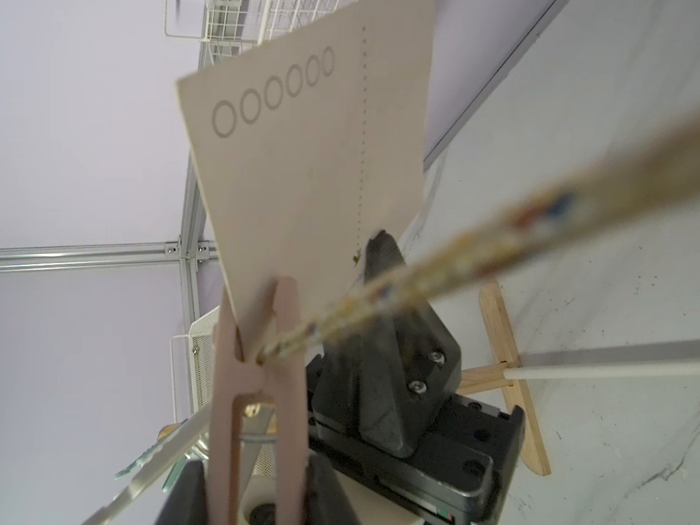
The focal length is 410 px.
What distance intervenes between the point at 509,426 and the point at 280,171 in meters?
0.153

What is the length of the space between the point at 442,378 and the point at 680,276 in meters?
0.358

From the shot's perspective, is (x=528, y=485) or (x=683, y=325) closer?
(x=683, y=325)

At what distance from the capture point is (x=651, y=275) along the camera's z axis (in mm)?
474

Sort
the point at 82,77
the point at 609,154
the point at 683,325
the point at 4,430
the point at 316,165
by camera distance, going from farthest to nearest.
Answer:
the point at 4,430, the point at 609,154, the point at 683,325, the point at 82,77, the point at 316,165

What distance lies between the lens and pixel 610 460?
20.59 inches

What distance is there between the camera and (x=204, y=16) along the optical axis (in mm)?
385

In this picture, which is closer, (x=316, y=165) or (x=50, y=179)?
(x=316, y=165)

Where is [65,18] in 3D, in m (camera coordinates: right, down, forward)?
(-0.275, -0.223, 0.341)

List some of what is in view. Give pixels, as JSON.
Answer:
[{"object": "string", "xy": [501, 240]}, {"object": "pale pink clothespin", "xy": [257, 394]}]

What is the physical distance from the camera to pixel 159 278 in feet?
2.526

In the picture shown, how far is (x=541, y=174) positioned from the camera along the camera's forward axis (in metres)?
0.563

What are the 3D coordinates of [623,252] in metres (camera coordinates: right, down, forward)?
(0.265, -0.011, 0.494)

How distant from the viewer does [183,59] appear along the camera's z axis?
429 mm

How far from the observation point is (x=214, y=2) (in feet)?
1.202

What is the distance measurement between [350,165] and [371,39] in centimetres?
3.7

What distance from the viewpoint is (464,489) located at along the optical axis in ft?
0.551

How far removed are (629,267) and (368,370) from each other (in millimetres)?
405
